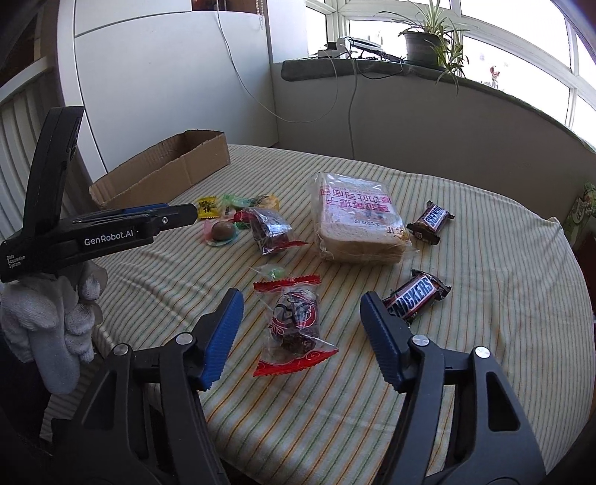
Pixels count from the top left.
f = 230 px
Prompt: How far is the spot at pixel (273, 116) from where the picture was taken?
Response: 75.6 centimeters.

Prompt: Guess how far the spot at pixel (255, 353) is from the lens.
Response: 15.1 centimeters.

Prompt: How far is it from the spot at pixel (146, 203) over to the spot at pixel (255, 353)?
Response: 27.1 centimeters.

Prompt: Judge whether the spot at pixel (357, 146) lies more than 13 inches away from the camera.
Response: Yes.

